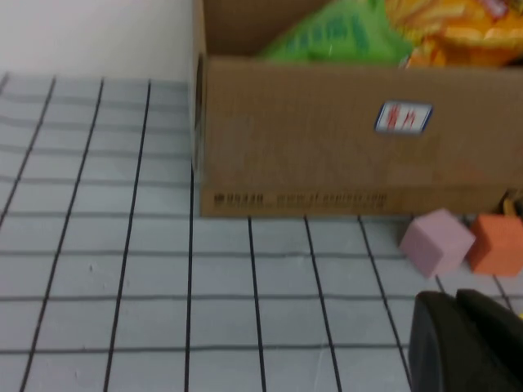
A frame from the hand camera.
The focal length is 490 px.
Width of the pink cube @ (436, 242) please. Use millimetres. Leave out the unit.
52
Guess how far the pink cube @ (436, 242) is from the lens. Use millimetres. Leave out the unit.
375
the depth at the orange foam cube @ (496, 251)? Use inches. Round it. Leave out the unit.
15
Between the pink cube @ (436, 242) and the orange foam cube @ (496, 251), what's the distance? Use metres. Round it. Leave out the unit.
0.05
